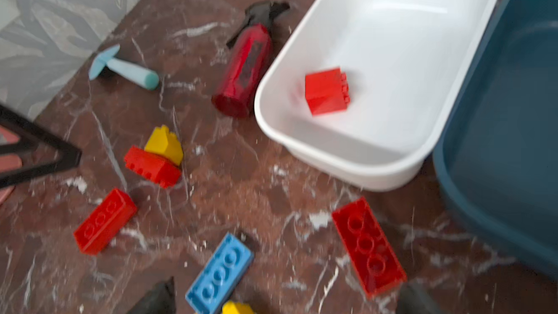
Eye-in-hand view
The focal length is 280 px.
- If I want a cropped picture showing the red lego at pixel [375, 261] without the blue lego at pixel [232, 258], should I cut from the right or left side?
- Left
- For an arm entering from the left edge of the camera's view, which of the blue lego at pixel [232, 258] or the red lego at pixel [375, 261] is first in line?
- The blue lego
